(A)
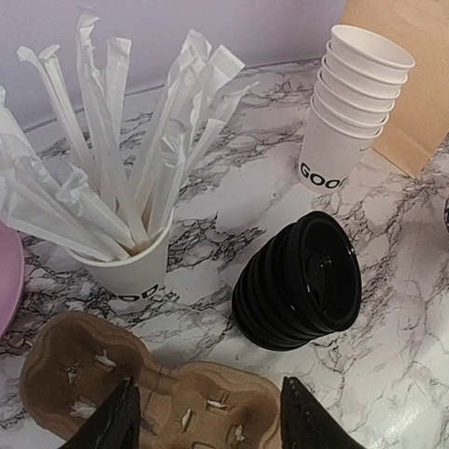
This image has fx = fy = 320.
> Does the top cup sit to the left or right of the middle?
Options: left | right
right
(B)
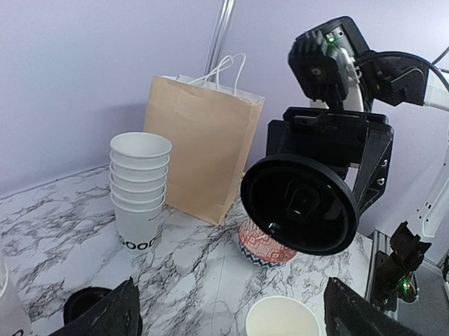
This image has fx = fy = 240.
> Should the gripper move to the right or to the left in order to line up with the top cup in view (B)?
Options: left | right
left
